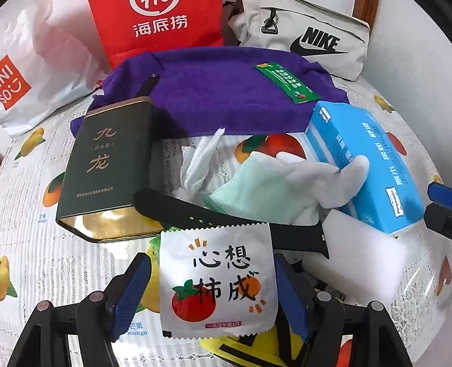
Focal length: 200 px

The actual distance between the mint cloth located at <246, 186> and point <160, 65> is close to 29.6 cm.
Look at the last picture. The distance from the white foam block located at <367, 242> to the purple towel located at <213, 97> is 24.7 cm.
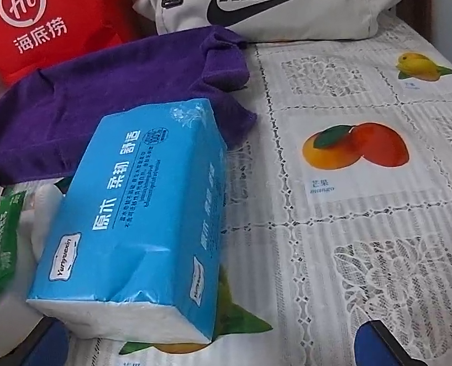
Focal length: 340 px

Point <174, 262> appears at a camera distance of 14.5 cm.
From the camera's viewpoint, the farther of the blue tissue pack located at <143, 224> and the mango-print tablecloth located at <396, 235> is the mango-print tablecloth.
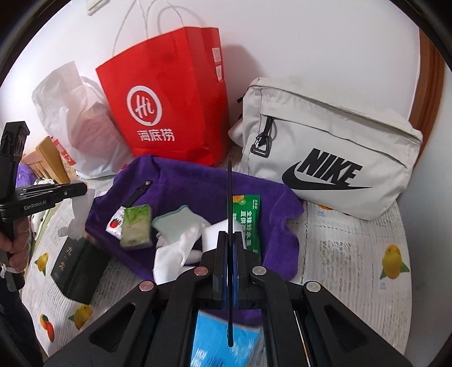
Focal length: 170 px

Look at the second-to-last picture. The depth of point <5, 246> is 17.5 cm.
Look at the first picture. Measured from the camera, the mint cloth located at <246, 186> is 16.5 cm away.
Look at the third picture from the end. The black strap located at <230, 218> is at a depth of 12.8 cm.
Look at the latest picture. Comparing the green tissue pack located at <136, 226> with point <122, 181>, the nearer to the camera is the green tissue pack located at <136, 226>.
